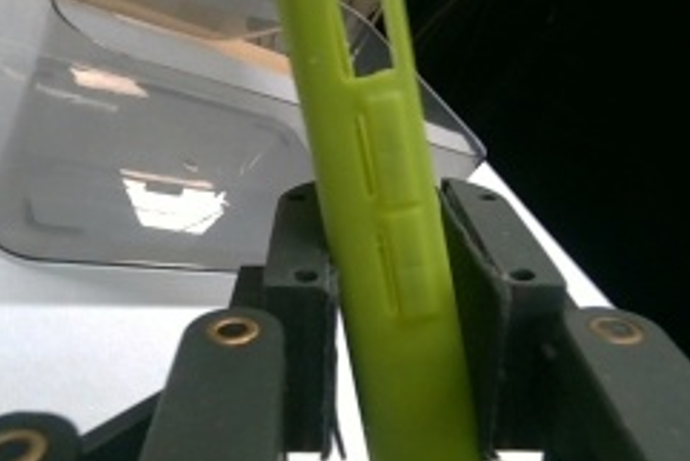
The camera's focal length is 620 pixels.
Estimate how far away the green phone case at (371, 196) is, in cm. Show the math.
Physical span: about 1.5 cm
Opposite edges: (323, 205), (433, 186)
Span in pixels = sqrt((433 - 323)^2 + (205 - 186)^2) = 112 px
Distance = focal length * physical span / span in pixels = 620 * 1.5 / 112 = 8.3 cm
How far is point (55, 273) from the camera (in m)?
0.24
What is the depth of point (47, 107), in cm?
20.6
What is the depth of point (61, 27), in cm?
19.2
